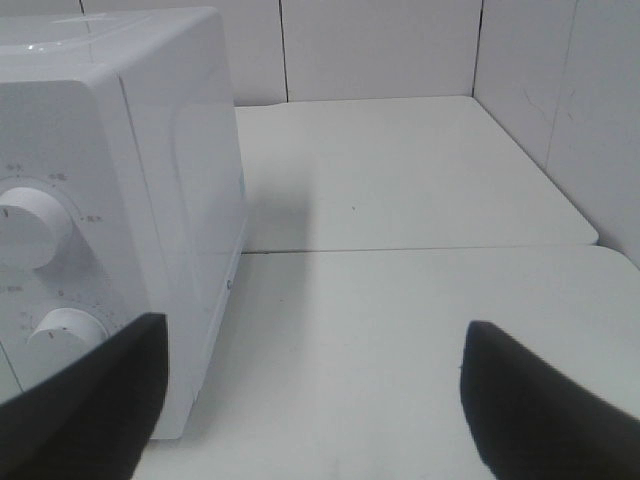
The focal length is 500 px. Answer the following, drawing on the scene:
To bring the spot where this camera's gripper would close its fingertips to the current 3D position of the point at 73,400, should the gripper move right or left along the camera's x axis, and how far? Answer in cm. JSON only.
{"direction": "left", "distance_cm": 3.7}

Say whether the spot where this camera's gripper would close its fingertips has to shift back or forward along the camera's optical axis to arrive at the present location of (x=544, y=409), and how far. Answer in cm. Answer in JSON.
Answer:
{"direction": "back", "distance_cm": 3.4}

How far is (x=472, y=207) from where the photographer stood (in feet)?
2.007

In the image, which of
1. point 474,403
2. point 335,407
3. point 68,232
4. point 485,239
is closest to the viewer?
point 474,403

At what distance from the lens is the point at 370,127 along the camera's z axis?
0.877m

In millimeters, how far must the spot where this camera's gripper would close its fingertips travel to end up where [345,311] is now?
335

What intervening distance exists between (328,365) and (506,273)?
21.2cm

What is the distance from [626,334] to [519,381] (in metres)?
0.393

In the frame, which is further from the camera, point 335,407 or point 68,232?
point 335,407

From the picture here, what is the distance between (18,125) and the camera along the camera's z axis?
0.225 m

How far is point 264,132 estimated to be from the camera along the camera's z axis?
34.50 inches

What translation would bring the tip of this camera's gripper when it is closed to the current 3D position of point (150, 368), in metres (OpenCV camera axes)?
(-0.035, -0.001, -0.016)

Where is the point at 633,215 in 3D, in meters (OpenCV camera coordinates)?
(0.311, -0.005, 0.501)

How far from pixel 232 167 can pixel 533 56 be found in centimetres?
48.0

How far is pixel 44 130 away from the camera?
0.226 meters

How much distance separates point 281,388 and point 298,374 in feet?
0.059

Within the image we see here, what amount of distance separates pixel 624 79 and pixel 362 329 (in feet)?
1.204

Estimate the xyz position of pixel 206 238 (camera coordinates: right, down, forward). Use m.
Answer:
(-0.088, 0.014, 0.388)

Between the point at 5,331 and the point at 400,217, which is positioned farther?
the point at 400,217

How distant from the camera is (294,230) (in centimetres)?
57.8

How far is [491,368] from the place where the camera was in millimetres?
106

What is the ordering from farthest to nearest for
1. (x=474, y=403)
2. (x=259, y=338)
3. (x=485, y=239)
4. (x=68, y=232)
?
1. (x=485, y=239)
2. (x=259, y=338)
3. (x=68, y=232)
4. (x=474, y=403)

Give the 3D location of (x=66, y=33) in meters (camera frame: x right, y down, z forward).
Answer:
(-0.162, -0.120, 0.323)

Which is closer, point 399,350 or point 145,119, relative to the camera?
point 145,119

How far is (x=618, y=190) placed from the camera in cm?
52.5

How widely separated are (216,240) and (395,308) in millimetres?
171

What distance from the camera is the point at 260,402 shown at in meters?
0.366
